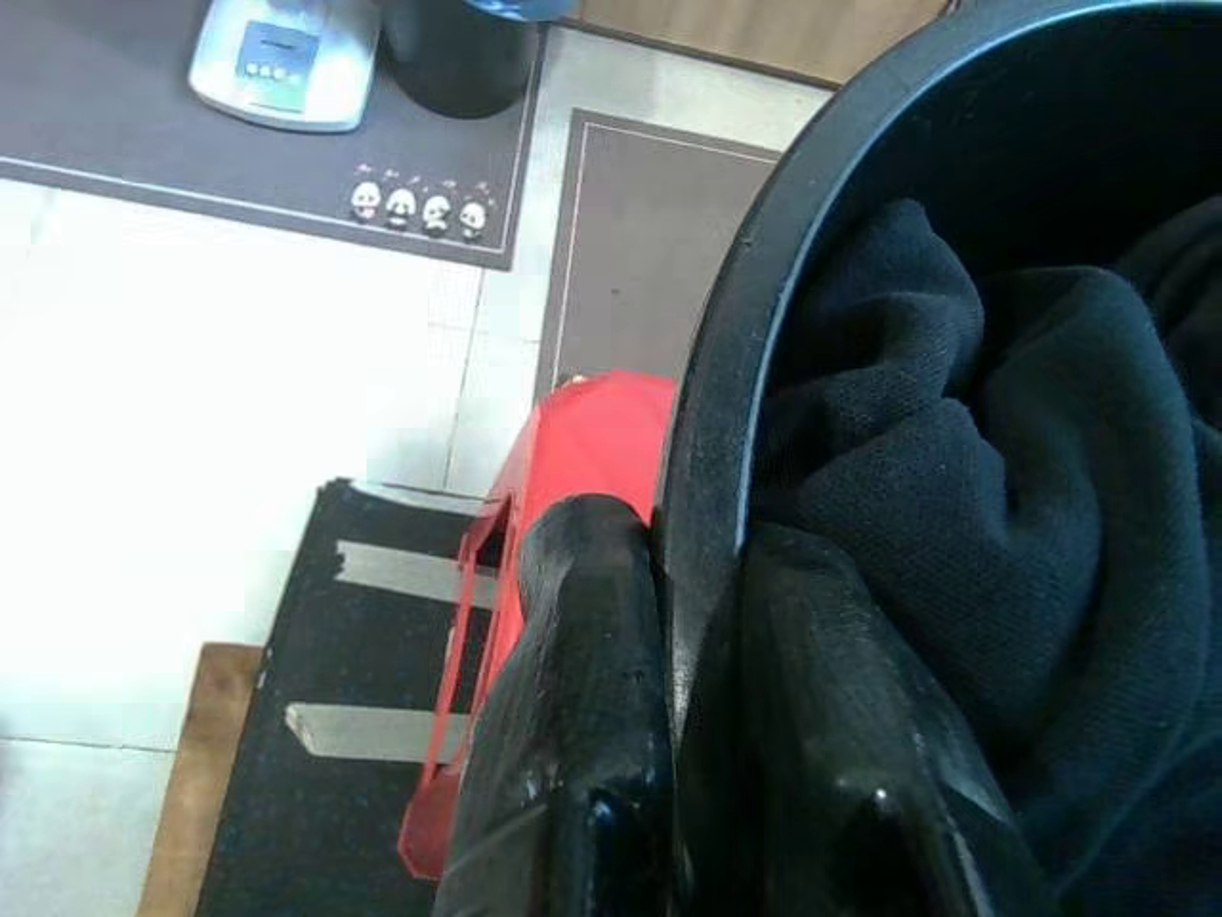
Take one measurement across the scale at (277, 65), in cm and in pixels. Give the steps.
True size ≈ 23.0 cm
Opposite edges: (191, 65), (373, 65)
Apparent size = 373 − 191 = 182 px
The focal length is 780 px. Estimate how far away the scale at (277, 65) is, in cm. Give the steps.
Depth = focal length × true size / apparent size = 780 × 23.0 / 182 = 98.6 cm
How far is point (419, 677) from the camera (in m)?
0.73
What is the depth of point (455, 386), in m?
0.95
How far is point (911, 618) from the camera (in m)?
0.10
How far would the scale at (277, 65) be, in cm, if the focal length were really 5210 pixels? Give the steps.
Depth = focal length × true size / apparent size = 5210 × 23.0 / 182 = 658.4 cm
